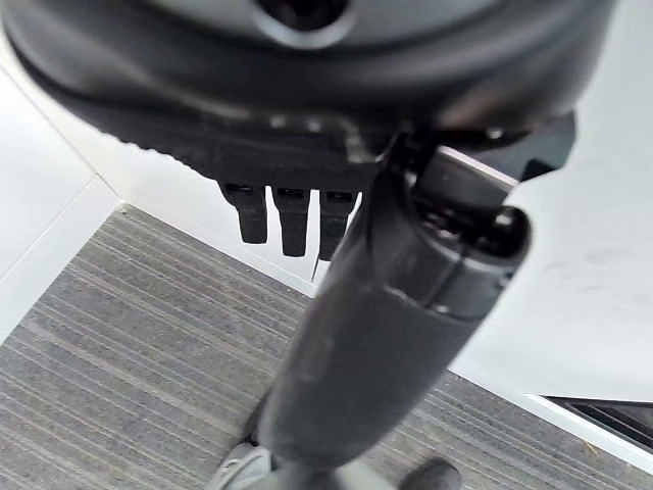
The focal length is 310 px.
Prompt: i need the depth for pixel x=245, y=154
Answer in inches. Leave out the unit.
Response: 2.4

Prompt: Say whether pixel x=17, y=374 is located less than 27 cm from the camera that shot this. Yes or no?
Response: No

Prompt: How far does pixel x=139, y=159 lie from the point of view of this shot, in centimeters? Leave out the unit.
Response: 39.8

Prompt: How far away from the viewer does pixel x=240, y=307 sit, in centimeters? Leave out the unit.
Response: 63.0

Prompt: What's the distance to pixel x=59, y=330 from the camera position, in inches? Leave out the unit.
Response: 22.2

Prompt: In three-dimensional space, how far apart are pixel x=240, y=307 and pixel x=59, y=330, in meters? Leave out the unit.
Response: 0.320

